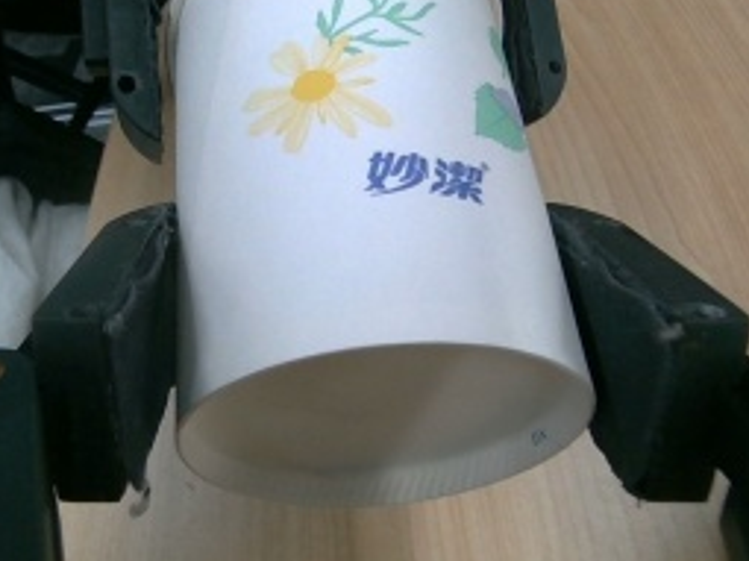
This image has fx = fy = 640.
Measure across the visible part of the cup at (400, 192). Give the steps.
True span ≈ 4.8 cm
Edge pixels: (178, 197), (539, 189)
Span in the image = √((539 − 178)² + (197 − 189)²) = 361 px
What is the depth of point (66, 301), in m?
0.07
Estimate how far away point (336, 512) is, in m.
0.20
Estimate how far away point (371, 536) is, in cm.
19.6
